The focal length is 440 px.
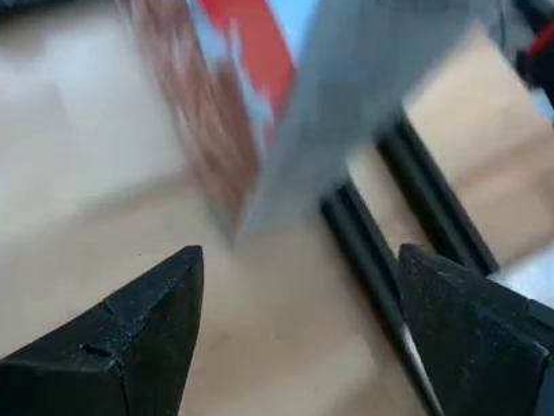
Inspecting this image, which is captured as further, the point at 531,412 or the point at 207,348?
the point at 207,348

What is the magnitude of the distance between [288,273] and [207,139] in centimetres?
9.8

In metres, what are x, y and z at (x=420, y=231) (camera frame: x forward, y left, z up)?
(0.271, -0.087, -0.014)

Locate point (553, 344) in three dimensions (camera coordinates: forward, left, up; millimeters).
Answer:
(62, -38, -19)

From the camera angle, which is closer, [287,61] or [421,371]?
[287,61]

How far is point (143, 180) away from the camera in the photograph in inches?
10.55

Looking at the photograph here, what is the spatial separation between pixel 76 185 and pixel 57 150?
0.027 meters

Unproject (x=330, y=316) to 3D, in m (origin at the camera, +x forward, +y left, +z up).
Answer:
(0.259, -0.031, -0.062)

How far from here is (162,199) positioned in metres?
0.266

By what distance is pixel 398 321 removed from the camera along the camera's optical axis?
24.7 centimetres

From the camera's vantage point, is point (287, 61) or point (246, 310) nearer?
point (287, 61)

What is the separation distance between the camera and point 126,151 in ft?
0.893

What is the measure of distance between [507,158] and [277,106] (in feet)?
0.772

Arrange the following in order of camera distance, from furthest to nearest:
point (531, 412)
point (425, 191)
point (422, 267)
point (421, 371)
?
point (425, 191) → point (421, 371) → point (422, 267) → point (531, 412)

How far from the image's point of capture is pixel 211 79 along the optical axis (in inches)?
6.39

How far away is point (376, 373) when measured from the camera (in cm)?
25.3

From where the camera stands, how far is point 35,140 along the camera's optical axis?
268mm

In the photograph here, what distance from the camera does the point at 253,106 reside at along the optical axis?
131 mm

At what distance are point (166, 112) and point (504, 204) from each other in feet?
0.734

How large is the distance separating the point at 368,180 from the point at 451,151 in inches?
2.35

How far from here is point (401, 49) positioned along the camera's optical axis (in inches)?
4.02

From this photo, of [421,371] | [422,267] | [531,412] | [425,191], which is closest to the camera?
[531,412]

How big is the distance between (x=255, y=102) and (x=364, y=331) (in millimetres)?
174
